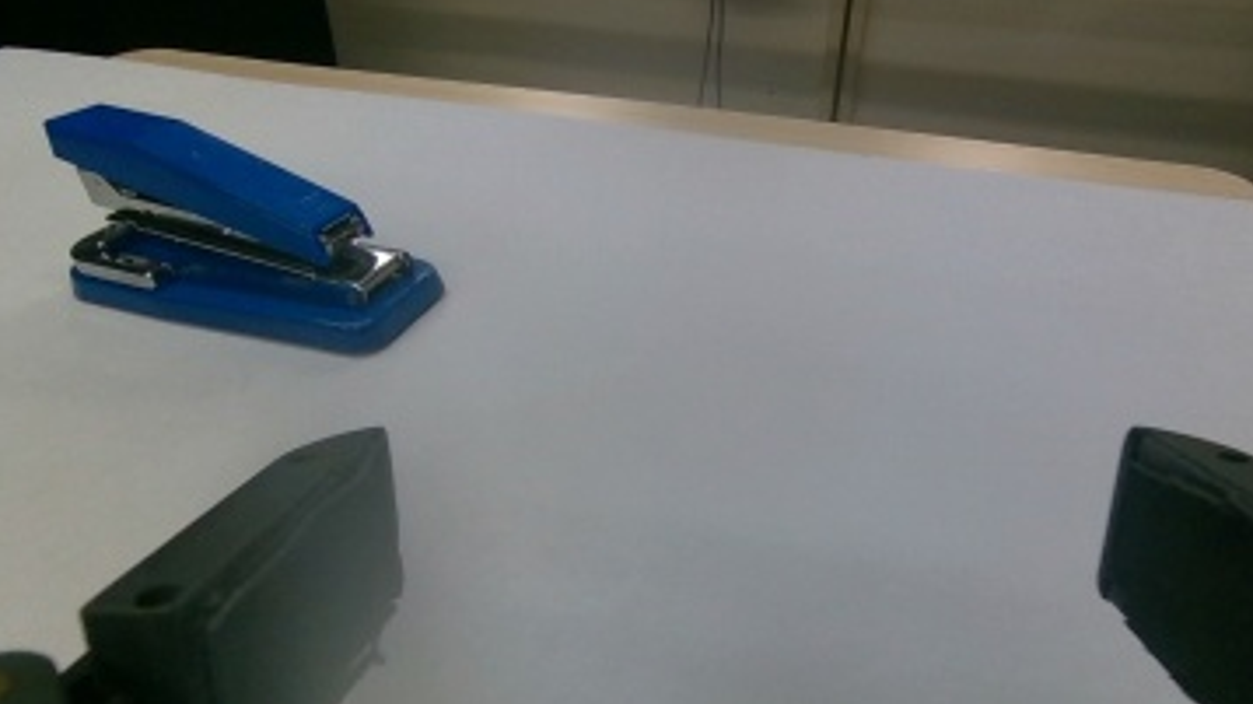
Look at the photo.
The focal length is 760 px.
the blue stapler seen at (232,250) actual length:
12.8 cm
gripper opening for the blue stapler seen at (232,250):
5.8 cm
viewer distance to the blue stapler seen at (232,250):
25.6 cm
